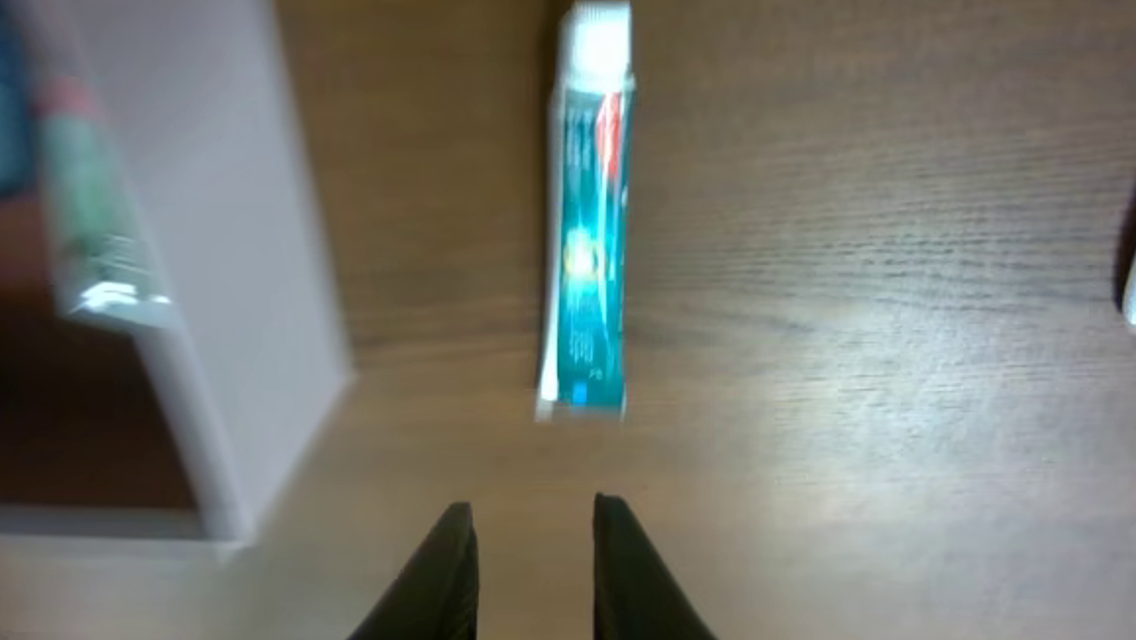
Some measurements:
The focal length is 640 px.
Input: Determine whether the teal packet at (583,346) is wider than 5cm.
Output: No.
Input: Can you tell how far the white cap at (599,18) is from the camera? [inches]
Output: 7.6in.
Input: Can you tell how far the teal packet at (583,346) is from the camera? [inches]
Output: 9.6in.
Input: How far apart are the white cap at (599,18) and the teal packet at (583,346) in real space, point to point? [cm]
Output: 11.5cm.
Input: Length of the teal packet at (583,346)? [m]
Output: 0.153m.
